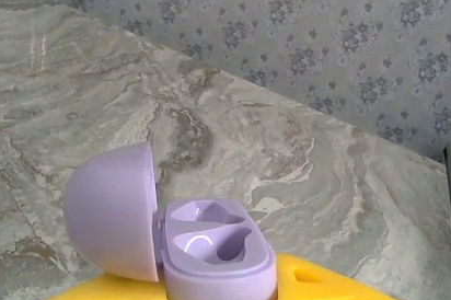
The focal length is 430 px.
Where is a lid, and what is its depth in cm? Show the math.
Pixel: (112, 192)
Opposite edges: (63, 213), (155, 211)
Size in pixels = √((155 − 63)² + (213 − 211)²) = 92 px
True size ≈ 1.6 cm
Depth = focal length × true size / size in pixels = 430 × 1.6 / 92 = 7.5 cm
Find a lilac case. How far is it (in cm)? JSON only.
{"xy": [211, 292], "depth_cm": 6.8}
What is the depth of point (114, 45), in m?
0.64
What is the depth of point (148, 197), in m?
0.07
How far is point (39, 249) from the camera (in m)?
0.34
